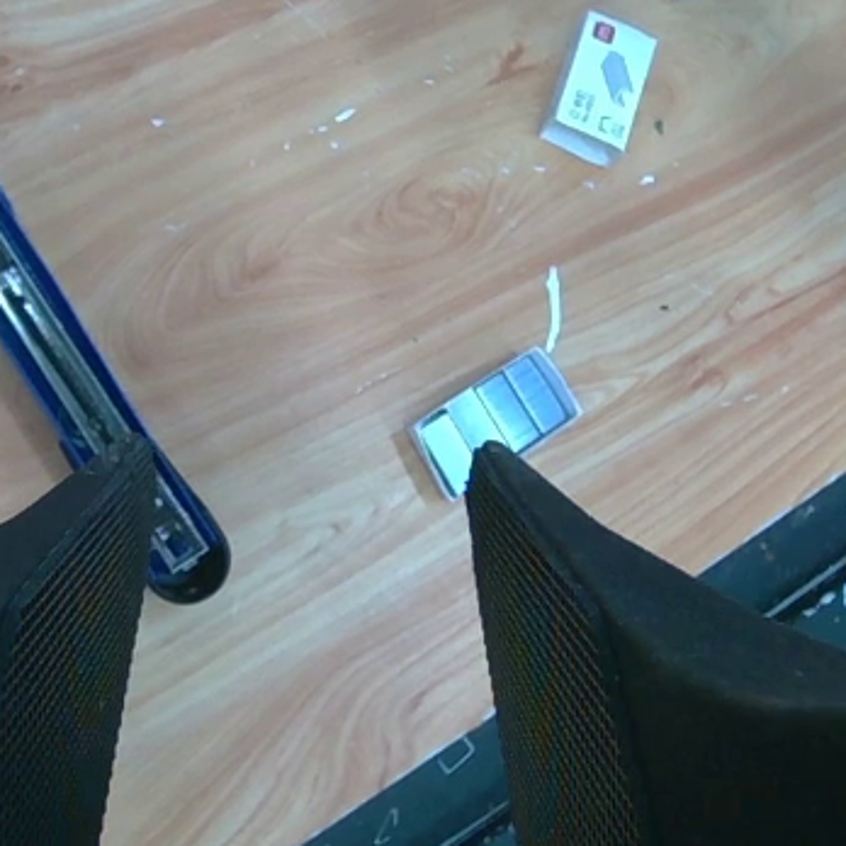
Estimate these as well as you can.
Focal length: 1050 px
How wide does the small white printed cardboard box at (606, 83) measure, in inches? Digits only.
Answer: 1.3
